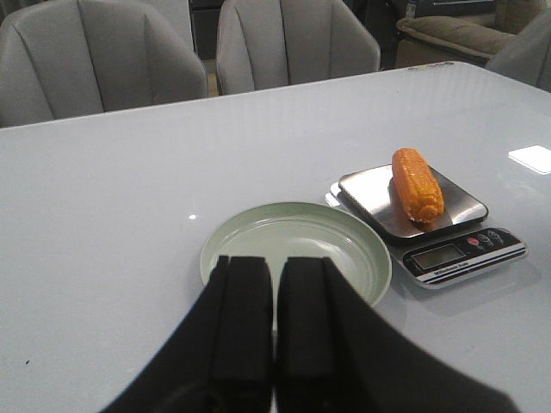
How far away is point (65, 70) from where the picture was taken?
1.026 metres

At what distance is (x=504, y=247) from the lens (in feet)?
1.510

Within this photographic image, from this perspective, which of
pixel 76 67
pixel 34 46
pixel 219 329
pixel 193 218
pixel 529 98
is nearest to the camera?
pixel 219 329

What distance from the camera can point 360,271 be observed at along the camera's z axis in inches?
17.67

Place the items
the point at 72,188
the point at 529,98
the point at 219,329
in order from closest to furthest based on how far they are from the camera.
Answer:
1. the point at 219,329
2. the point at 72,188
3. the point at 529,98

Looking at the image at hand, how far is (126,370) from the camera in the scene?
366 millimetres

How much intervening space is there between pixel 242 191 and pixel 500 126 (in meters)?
0.502

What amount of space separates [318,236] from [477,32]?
58.50 inches

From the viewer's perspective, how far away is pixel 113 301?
0.430 meters

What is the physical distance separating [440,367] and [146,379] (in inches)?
1.89

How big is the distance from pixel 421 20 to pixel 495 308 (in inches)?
68.47

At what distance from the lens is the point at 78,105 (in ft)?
3.478

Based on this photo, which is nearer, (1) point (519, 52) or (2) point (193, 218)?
(2) point (193, 218)

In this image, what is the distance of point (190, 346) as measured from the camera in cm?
7.7

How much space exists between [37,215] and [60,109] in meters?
0.566

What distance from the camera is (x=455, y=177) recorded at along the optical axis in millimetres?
626

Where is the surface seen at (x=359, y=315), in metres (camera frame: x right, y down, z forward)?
(0.017, 0.026, 0.085)

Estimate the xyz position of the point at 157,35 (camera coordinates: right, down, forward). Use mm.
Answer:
(-298, -379, 1061)

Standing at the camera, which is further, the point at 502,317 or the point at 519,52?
the point at 519,52

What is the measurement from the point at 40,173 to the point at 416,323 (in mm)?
575

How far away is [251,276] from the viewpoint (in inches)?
4.02

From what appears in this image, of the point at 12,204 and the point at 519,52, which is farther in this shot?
the point at 519,52

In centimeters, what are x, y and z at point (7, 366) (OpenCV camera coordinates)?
(-23.4, 15.6, 36.9)
